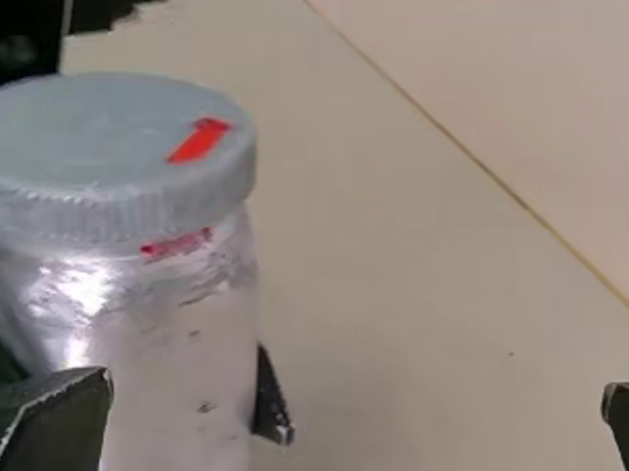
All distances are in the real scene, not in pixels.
distance from the point at (x=507, y=238) to the point at (x=228, y=387) is roughly 310 mm
The distance of the point at (x=203, y=102) from the point at (x=44, y=135) is about 31 mm.
The distance from the camera to the point at (x=501, y=182) is 506 mm.
The nearer to the camera, of the point at (x=228, y=387) and the point at (x=507, y=238), is the point at (x=228, y=387).
In this image, the depth of the point at (x=44, y=135) is roughly 144 mm.
